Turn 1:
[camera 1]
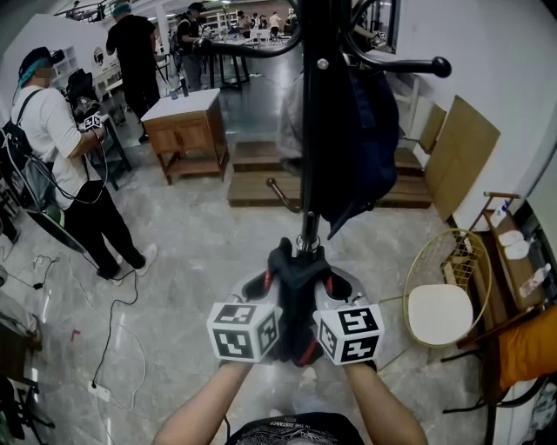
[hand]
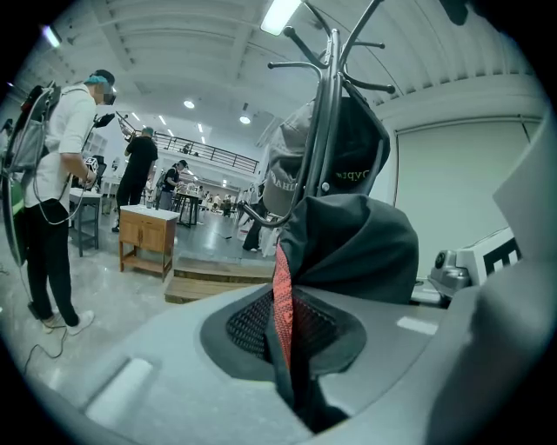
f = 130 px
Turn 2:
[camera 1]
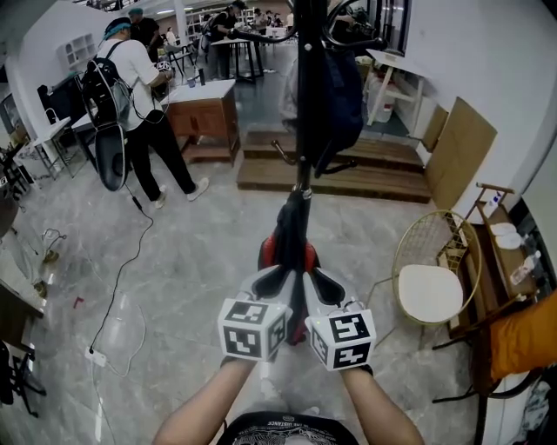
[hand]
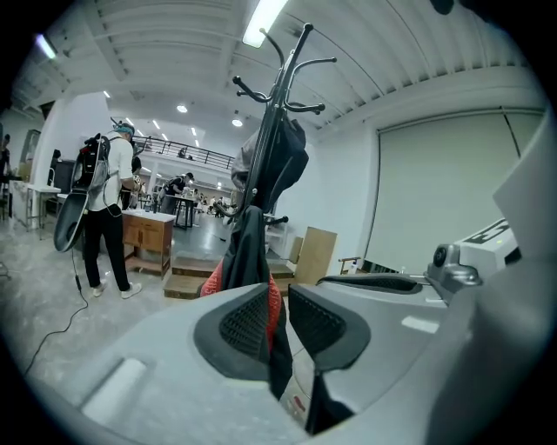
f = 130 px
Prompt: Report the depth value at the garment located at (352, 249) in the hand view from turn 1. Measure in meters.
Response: 0.099

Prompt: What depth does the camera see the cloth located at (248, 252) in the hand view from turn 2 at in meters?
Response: 0.165

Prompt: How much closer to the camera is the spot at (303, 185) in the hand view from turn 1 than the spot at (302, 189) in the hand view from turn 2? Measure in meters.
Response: 2.431

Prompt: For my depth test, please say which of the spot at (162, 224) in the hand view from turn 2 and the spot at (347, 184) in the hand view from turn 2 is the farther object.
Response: spot at (347, 184) in the hand view from turn 2

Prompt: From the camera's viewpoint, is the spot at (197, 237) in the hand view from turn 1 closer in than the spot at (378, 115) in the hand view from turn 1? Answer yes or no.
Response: No

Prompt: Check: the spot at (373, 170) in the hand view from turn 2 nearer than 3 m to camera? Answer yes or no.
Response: Yes

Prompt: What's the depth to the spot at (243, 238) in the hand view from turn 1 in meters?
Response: 2.760

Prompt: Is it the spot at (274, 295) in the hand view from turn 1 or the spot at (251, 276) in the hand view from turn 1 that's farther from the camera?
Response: spot at (251, 276) in the hand view from turn 1

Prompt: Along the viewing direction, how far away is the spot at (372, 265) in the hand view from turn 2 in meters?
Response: 1.407

